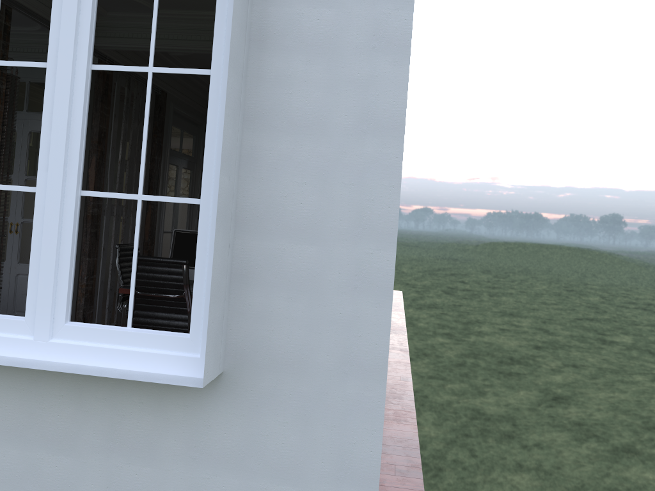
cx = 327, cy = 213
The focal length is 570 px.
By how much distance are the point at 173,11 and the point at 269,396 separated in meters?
3.43

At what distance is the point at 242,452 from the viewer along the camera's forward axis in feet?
7.94

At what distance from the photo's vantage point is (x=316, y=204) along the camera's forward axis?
241 cm

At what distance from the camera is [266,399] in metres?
2.41

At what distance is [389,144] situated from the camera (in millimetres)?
2384

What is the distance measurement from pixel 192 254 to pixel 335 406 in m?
2.69

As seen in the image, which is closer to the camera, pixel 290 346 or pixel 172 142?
pixel 290 346

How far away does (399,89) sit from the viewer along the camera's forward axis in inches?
93.9

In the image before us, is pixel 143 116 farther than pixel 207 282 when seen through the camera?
Yes

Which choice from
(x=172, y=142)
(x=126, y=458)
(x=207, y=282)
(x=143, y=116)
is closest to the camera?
(x=207, y=282)

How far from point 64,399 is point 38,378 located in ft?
0.52

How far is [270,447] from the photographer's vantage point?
7.89ft

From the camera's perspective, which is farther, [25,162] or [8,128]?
[25,162]

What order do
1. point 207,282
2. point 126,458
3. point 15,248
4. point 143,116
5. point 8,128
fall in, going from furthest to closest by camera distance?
point 143,116, point 15,248, point 8,128, point 126,458, point 207,282

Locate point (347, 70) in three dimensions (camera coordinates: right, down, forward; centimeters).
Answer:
(9, -61, 241)

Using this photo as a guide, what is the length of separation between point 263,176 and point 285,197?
0.13 metres

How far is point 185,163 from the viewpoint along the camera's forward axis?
25.1 feet

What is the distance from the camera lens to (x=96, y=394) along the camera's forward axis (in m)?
2.51

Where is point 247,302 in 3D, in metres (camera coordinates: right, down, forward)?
(-0.34, 0.38, 2.43)

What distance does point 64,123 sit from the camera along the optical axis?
2.41 meters

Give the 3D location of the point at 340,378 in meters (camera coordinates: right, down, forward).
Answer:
(0.06, 0.69, 2.38)

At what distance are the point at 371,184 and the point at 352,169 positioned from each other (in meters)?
0.10

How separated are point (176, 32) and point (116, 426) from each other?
3.47 metres
